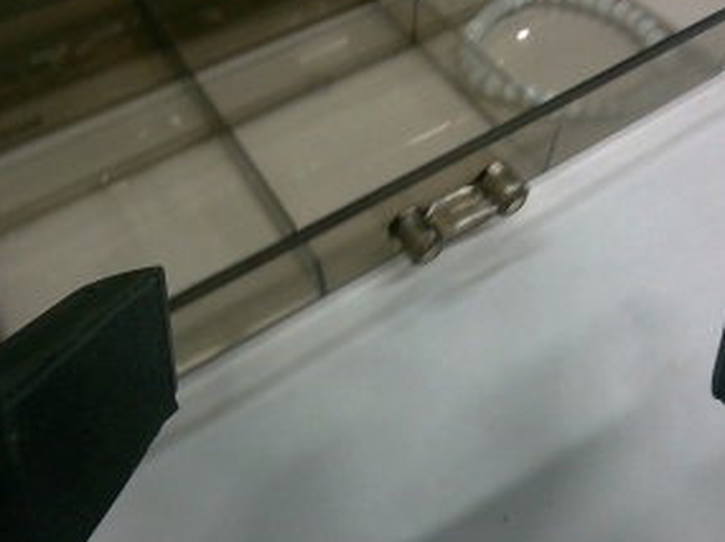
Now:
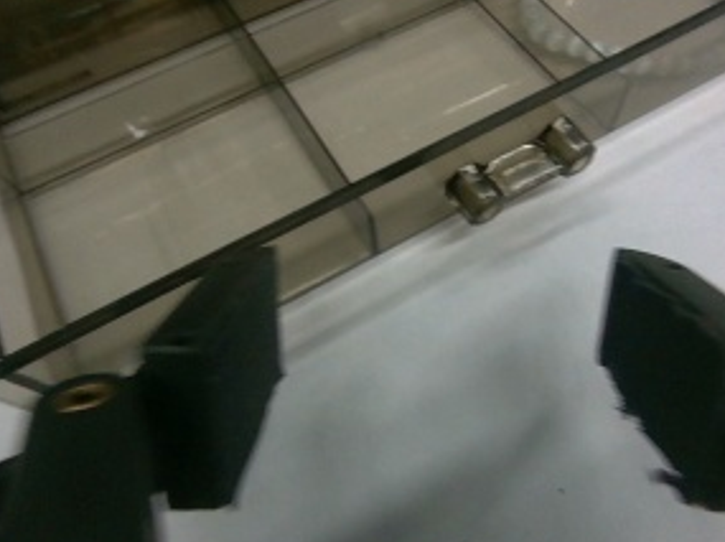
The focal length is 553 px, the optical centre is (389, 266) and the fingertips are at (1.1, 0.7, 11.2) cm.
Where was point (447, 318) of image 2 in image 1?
[396, 354]
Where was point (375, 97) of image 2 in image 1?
[322, 142]
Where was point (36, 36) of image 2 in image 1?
out of view
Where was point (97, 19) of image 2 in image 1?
[48, 67]
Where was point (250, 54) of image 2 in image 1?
[200, 102]
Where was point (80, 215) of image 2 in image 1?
[30, 263]
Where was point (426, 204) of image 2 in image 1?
[370, 246]
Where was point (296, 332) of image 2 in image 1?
[247, 373]
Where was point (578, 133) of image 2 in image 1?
[513, 175]
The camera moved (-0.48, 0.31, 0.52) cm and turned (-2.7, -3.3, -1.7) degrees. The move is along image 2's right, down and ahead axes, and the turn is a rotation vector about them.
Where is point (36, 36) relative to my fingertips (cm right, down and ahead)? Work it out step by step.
Same point in image 1: out of view, so can't triangulate
Depth ≈ 15.3 cm
Right of the camera = (x - centre x) * depth / focal length = (36 - 389) * 15.3 / 553 = -9.8 cm
Down from the camera = (y - centre y) * depth / focal length = (36 - 266) * 15.3 / 553 = -6.4 cm
Offset = (right, down, depth) - fingertips = (-9.8, -6.4, 15.3) - (1.1, 0.7, 11.2) = (-10.9, -7.1, 4.1) cm
Is that point where the fingertips would close? no
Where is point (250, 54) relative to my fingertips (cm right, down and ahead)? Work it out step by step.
Same point in image 1: (200, 102)
Lens distortion: small
Corrected for the turn = (200, 102) rotated by (2.7, 3.3, 1.7) degrees = (238, 71)
Shift in y = 71 - 54 = 17 px
Pixels from centre = 71 - 266 = -195 px
Depth = (focal length * move down - pixels from centre * move ahead) / shift = (553 * 0.31 - (-195) * 0.52) / 17 = (171.43 - (-101.4)) / 17 = 272.83 / 17 = 16.0 cm
Right of the camera = (x - centre x) * depth / focal length = (250 - 389) * 16.0 / 553 = -4.0 cm
Down from the camera = (y - centre y) * depth / focal length = (54 - 266) * 16.0 / 553 = -6.1 cm
Offset = (right, down, depth) - fingertips = (-4.0, -6.1, 16.0) - (1.1, 0.7, 11.2) = (-5.1, -6.8, 4.8) cm
Is that point where the fingertips would close? no
